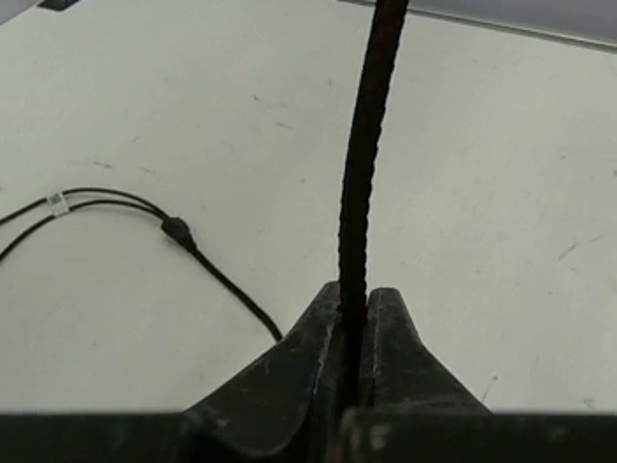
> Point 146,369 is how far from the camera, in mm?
approx. 384 mm
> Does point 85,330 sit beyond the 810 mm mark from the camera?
no
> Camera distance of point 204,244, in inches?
approx. 17.5 in
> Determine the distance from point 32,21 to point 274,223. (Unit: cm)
approx. 37.9 cm
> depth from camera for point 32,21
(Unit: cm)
approx. 67.7 cm
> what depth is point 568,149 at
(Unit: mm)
approx. 468 mm
